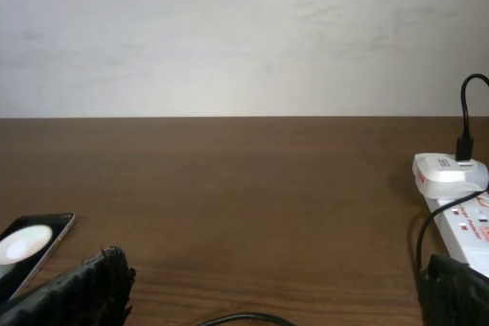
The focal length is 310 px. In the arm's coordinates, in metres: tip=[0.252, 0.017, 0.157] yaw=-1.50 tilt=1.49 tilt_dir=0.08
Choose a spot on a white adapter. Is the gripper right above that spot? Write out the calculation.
White adapter: pixel (485, 244)
Going straight down, the gripper lands: below the image
Gap right in the image ≈ 0.180 m
Gap up in the image ≈ 0.143 m
Image right, in the arm's axes = (cos(yaw), sin(yaw)) = (cos(-1.50), sin(-1.50)) = (0.071, -0.997)
Image up, in the arm's axes = (-sin(yaw), cos(yaw)) = (0.997, 0.071)
Move = gap right × image right + gap up × image up = 0.180 × (0.071, -0.997) + 0.143 × (0.997, 0.071) = (0.155, -0.169) m
Goal = tip + move = (0.252, 0.017) + (0.155, -0.169) = (0.407, -0.152) m
Length of the move = √(0.155² + (-0.169)²) = 0.229 m
Lined up (within 0.02 m)? 0.229 ≥ 0.02, so no
